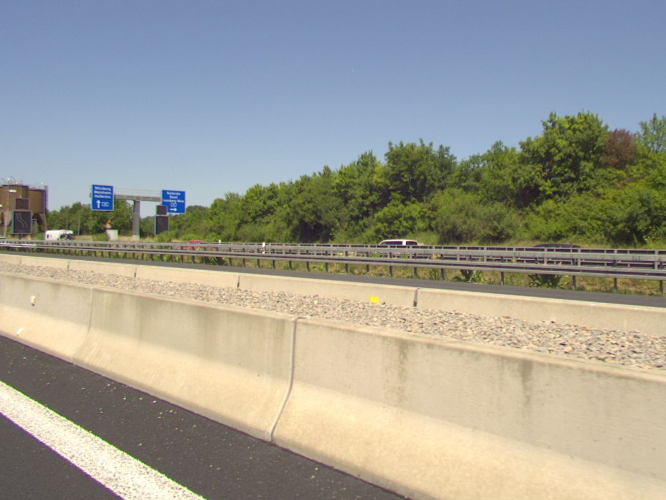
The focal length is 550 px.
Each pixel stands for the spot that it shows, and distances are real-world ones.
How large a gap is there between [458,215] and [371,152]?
22578mm

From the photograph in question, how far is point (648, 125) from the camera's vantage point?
141 ft

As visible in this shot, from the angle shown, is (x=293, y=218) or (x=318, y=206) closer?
(x=318, y=206)

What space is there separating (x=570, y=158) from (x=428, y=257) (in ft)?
91.2

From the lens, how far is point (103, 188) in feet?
261

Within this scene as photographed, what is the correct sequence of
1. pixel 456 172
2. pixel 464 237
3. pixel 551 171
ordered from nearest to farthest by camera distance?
pixel 551 171 → pixel 464 237 → pixel 456 172

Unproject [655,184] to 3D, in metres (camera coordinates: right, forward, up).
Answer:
(24.44, 39.74, 4.76)

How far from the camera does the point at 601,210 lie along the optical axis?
41.6 meters

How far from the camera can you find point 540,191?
47.1 metres

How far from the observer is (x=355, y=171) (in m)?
73.6

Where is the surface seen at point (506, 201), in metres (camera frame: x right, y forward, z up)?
(16.68, 51.38, 4.51)

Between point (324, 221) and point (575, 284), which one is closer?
point (575, 284)

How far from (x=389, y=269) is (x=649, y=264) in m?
11.3

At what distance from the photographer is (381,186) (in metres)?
62.9

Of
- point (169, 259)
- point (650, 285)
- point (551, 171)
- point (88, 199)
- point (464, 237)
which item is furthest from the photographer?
point (88, 199)

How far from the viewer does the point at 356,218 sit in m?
66.1

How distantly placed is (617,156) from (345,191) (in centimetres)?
3627

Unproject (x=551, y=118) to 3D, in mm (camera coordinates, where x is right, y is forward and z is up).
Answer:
(20224, 48764, 11738)

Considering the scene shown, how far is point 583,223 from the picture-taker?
42.6 meters

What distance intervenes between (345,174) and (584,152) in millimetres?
33982

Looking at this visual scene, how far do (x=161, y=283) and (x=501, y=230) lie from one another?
1644 inches

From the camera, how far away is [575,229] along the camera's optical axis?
4349 centimetres

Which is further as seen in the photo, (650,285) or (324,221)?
(324,221)
